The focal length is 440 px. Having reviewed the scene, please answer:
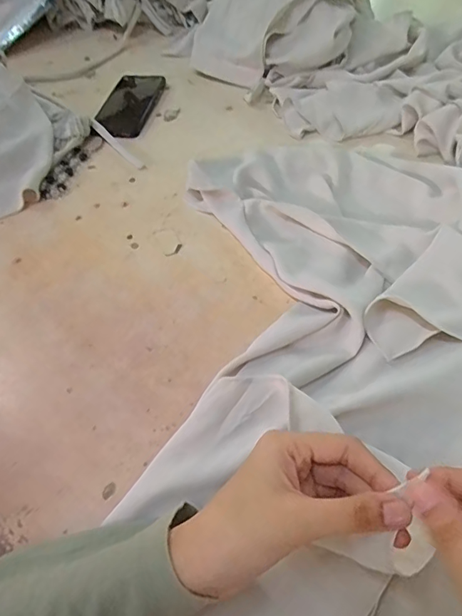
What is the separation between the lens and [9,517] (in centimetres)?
33.7

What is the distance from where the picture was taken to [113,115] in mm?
647

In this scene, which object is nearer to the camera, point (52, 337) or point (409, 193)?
point (52, 337)

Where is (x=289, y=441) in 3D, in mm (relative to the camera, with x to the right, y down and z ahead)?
(33, 76, 252)

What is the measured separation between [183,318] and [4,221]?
282mm

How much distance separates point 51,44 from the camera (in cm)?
79.9

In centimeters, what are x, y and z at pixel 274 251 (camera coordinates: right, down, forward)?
(4.6, -6.0, 46.9)

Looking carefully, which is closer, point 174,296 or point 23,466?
point 23,466

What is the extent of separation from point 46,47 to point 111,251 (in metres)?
0.54

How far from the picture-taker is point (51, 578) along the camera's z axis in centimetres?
26.5

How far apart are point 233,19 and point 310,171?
13.02 inches

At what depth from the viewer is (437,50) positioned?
0.70 meters

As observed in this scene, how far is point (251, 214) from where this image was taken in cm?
50.5

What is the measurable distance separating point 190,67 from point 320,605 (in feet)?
2.41

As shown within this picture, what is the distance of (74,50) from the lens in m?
0.79

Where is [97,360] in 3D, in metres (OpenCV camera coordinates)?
(-0.125, 0.049, 0.416)

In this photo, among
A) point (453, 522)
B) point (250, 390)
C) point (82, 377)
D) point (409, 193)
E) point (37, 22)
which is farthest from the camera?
point (37, 22)

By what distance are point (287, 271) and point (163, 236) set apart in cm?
15.5

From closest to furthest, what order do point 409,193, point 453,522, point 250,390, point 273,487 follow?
point 453,522 < point 273,487 < point 250,390 < point 409,193

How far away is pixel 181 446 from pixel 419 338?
0.21 meters

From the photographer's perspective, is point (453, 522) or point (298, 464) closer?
point (453, 522)

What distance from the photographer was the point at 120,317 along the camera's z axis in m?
0.44

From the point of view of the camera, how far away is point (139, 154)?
1.968 feet
